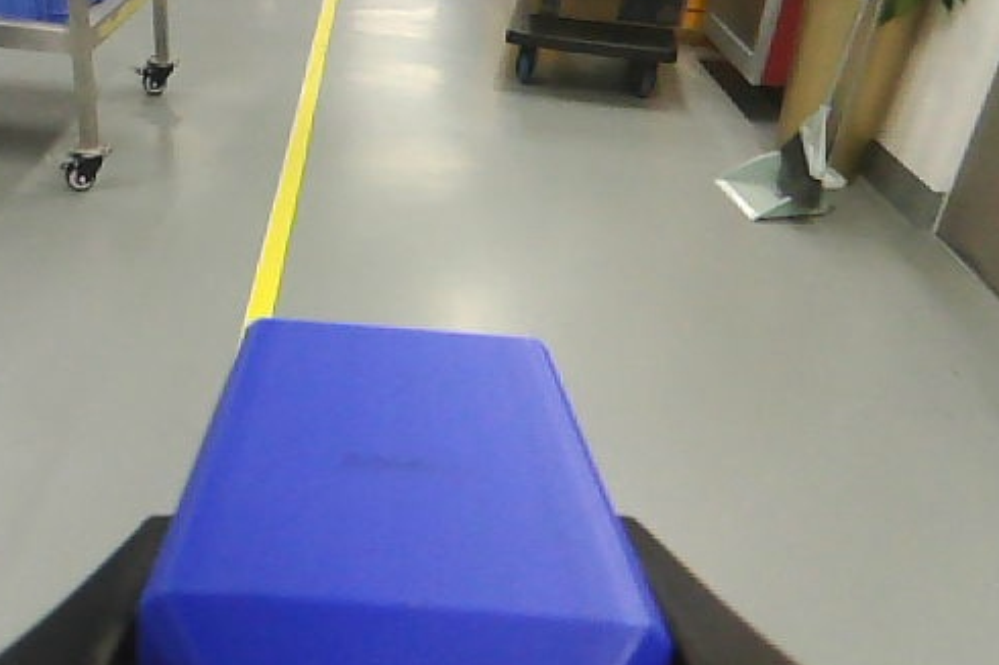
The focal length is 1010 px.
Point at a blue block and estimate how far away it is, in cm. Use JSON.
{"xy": [402, 625], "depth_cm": 9.0}
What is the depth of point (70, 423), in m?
1.748
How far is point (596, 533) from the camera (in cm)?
10.4
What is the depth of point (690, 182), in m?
2.917
